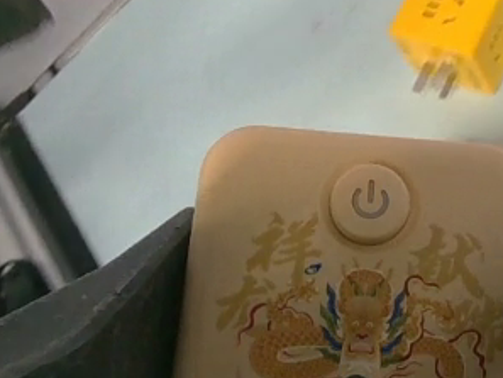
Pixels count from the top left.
Would the round power button at (368, 195) need to be nudged right or left to be horizontally centred in the image?
Answer: left
From what you can see, is the round power button at (368, 195) narrow enough to fit between fingers opened to 3 cm?
Answer: Yes.
